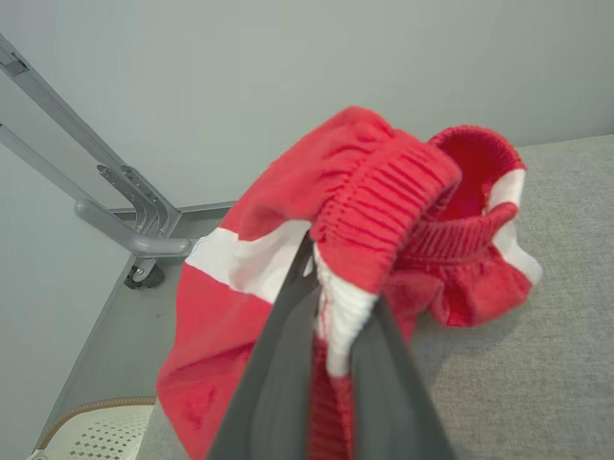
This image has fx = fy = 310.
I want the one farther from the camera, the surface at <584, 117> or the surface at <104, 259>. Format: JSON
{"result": "surface at <104, 259>"}
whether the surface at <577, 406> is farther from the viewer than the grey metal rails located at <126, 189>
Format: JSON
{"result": false}
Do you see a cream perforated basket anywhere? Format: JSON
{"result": true}
